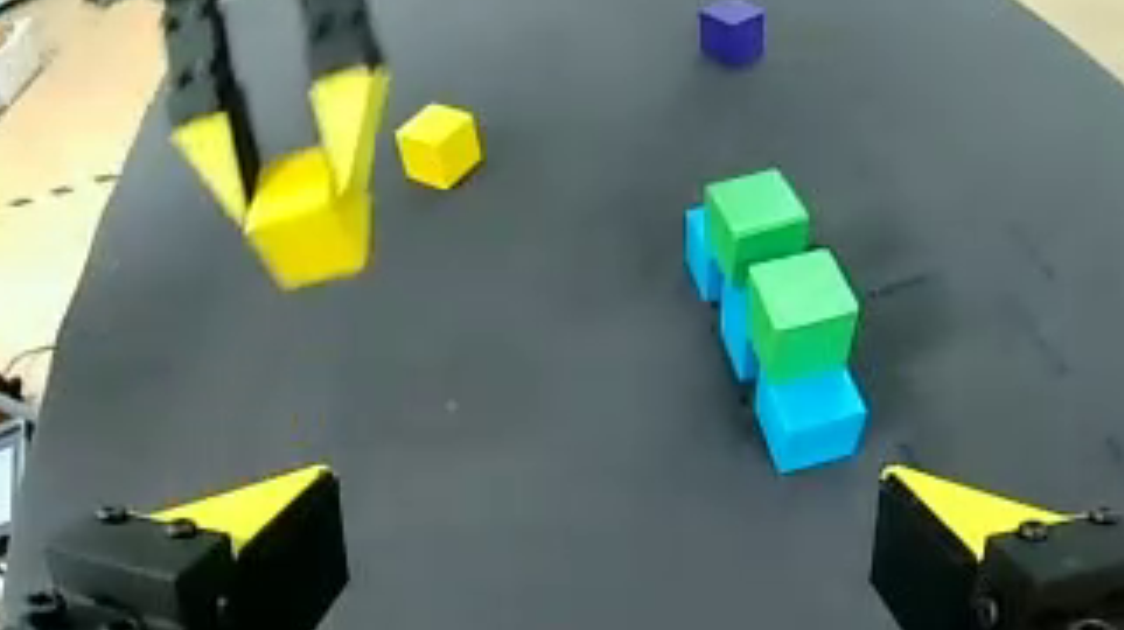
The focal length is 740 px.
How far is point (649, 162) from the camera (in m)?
0.39
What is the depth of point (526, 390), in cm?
28.4
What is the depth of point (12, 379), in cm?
109.9
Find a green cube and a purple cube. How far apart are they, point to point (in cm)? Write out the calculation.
Green cube: at (803, 299), depth ≈ 23.3 cm
Purple cube: at (733, 26), depth ≈ 43.7 cm
Difference across the image ≈ 14.3 cm
Depth difference = 43.7 - 23.3 = 20.4 cm
Total distance = sqrt(difference across the image^2 + depth difference^2) = sqrt(14.3^2 + 20.4^2) = 24.9 cm
